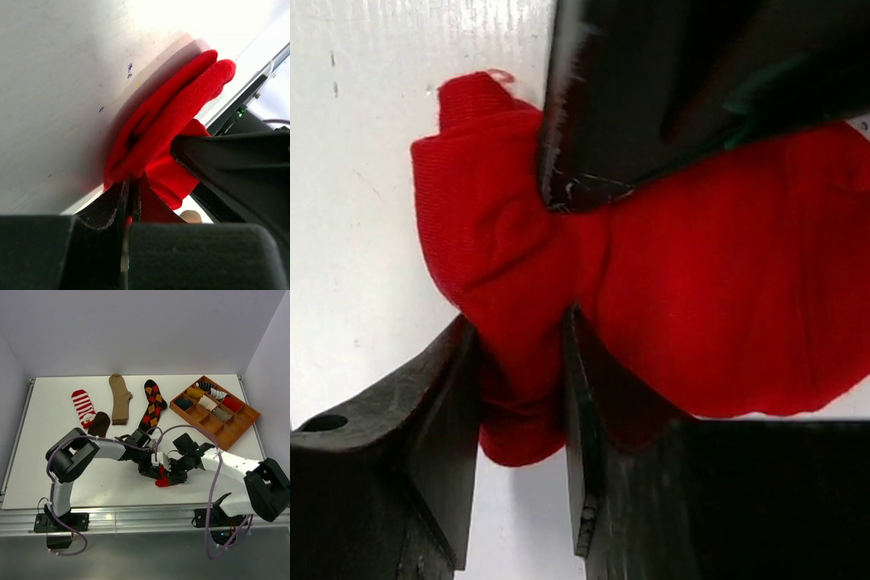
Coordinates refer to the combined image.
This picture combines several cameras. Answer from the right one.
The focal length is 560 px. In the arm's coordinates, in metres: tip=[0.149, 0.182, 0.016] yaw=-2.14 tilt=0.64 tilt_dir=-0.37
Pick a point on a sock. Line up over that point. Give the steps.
Sock: pixel (743, 282)
Going straight down, the gripper lands at: (522, 320)
Offset right in the picture: about 0.056 m
Offset up in the picture: about 0.013 m
Picture right, in the arm's axes = (cos(yaw), sin(yaw)) = (cos(-2.14), sin(-2.14)) = (-0.539, -0.842)
Picture up, in the arm's axes = (-sin(yaw), cos(yaw)) = (0.842, -0.539)
Move = offset right * picture right + offset up * picture up = 0.056 * (-0.539, -0.842) + 0.013 * (0.842, -0.539) = (-0.019, -0.054) m
Goal = tip + move = (0.149, 0.182) + (-0.019, -0.054) = (0.130, 0.128) m
Distance to move = sqrt((-0.019)^2 + (-0.054)^2) = 0.057 m
Lined up before the move (within 0.02 m)? 0.057 >= 0.02, so no
